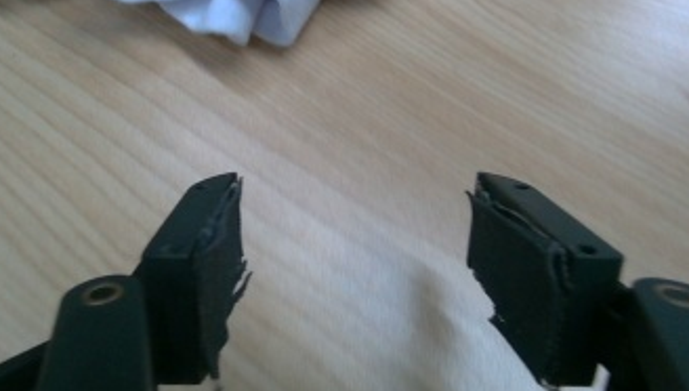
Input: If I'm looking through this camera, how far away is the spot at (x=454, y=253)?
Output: It's roughly 14.1 cm from the lens.
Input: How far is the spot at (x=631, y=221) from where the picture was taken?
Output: The camera is 14.6 cm from the spot at (x=631, y=221).
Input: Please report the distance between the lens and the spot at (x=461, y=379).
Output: Roughly 12.7 cm.
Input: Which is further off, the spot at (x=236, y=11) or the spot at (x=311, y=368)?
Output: My answer is the spot at (x=236, y=11).
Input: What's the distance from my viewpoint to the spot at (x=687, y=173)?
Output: Around 15.3 cm.
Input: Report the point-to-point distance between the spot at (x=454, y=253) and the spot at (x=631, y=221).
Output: Around 5.6 cm.
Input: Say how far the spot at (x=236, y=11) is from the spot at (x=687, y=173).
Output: Roughly 15.9 cm in a straight line.
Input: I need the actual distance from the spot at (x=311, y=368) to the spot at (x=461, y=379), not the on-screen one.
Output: Looks like 4.1 cm.
